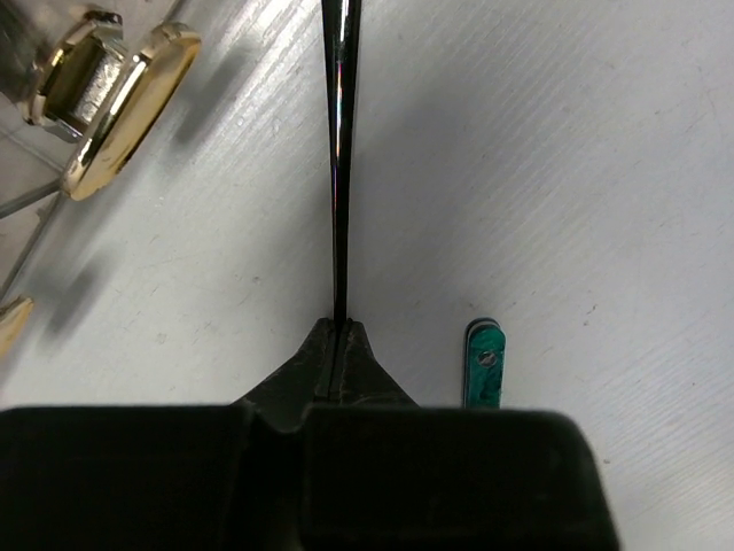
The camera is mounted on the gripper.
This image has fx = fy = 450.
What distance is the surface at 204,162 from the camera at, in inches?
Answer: approximately 4.9 inches
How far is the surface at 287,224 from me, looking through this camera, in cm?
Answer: approximately 13.4 centimeters
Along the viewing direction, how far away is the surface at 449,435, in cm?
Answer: approximately 3.2 centimeters
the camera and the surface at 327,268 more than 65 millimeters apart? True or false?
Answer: true
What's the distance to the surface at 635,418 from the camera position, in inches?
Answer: approximately 6.8 inches
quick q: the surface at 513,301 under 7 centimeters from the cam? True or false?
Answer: false
